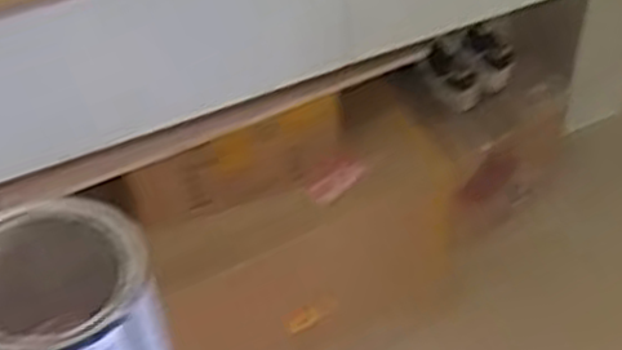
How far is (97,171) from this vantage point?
3.498ft

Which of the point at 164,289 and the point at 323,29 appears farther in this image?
the point at 164,289

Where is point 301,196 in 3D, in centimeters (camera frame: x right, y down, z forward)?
(-1.1, 3.0, 124.7)

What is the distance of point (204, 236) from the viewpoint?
1230 mm

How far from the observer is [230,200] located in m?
1.251

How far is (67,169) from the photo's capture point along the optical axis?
105.1 cm

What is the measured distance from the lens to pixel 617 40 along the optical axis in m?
1.694

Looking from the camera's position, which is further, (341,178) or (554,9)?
(554,9)

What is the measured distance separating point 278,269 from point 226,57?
1.017ft

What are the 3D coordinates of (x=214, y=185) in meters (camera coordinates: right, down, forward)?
(-0.123, 0.015, 1.230)

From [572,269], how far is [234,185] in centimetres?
79.8

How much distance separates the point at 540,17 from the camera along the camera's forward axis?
153.7cm

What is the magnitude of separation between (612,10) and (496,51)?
0.935 feet

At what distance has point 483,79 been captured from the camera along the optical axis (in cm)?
152.4

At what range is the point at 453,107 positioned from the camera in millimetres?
1519

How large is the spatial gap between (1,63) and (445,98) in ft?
2.516

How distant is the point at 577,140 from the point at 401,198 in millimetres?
688

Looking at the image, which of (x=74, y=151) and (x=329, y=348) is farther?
(x=329, y=348)

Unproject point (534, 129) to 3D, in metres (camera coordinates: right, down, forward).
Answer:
(0.375, -0.076, 1.531)

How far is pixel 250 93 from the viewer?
109.5 centimetres

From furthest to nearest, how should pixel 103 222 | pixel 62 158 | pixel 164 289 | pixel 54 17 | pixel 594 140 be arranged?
1. pixel 594 140
2. pixel 164 289
3. pixel 62 158
4. pixel 54 17
5. pixel 103 222

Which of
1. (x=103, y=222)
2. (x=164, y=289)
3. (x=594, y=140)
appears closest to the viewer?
(x=103, y=222)

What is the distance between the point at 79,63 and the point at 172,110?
0.125m
